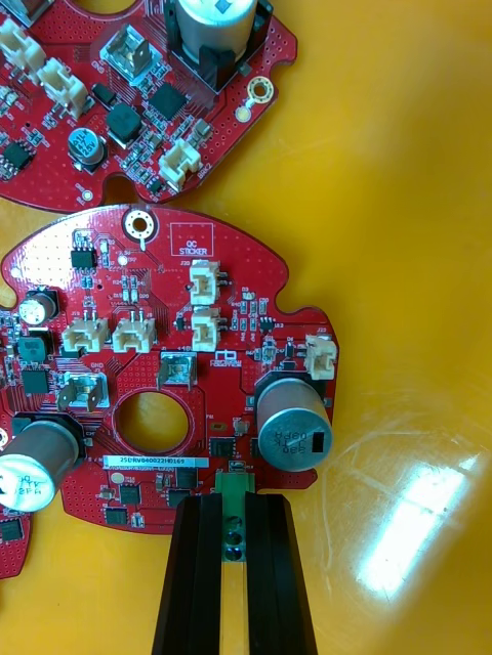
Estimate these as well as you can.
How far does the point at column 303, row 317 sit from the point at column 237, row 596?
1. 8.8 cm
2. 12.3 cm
1.
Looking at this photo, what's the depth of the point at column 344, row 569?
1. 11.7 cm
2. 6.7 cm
1.
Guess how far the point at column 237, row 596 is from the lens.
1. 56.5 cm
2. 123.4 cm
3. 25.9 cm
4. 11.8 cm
4.
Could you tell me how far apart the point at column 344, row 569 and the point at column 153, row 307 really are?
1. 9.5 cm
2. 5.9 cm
1.
